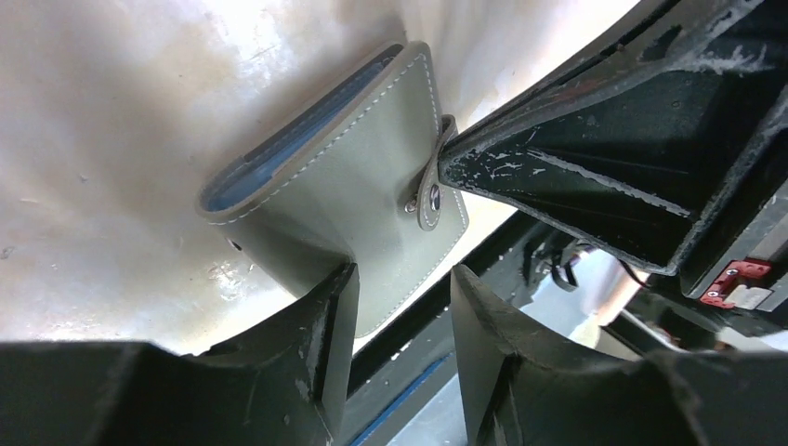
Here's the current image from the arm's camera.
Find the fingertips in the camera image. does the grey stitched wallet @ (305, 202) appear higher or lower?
In the camera image, the grey stitched wallet @ (305, 202) appears higher than the fingertips.
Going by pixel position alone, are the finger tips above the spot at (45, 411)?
Yes.
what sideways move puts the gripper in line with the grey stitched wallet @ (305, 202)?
Looks like 1 inch left.
